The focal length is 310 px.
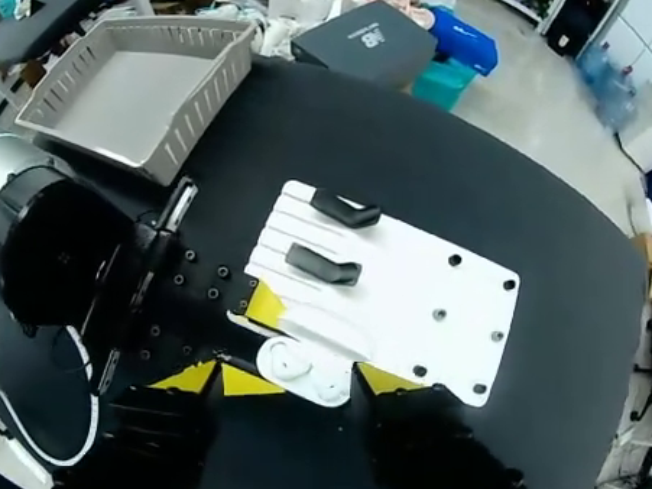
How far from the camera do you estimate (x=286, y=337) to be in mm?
137

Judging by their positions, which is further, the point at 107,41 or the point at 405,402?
the point at 107,41

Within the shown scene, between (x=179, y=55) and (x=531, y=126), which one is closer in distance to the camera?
(x=179, y=55)

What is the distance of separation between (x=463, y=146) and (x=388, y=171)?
0.405ft

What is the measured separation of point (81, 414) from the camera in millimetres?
239

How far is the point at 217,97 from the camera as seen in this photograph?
0.338m

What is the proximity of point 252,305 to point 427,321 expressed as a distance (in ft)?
0.693

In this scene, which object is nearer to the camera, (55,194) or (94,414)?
(55,194)

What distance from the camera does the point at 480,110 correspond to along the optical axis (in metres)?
1.385

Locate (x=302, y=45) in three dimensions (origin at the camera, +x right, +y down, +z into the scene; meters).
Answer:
(-0.037, -0.429, 0.556)

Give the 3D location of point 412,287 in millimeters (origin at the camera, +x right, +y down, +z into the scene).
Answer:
(89, 43, 302)

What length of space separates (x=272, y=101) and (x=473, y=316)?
1.164ft

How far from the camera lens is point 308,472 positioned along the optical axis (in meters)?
0.252

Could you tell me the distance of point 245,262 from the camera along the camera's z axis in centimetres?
30.5

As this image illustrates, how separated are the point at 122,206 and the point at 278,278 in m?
0.220

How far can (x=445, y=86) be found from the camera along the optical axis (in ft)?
3.286

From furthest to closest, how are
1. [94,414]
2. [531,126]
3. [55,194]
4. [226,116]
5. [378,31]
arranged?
[531,126] > [378,31] > [226,116] > [94,414] > [55,194]

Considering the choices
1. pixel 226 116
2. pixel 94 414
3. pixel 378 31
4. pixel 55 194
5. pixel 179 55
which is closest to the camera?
pixel 55 194

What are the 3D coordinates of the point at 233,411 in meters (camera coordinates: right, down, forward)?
(-0.089, 0.169, 0.264)

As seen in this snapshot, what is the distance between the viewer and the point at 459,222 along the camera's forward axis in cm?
33.5

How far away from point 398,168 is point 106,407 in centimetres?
44.8

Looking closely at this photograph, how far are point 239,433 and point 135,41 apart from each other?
0.614m

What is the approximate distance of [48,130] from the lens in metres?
0.259
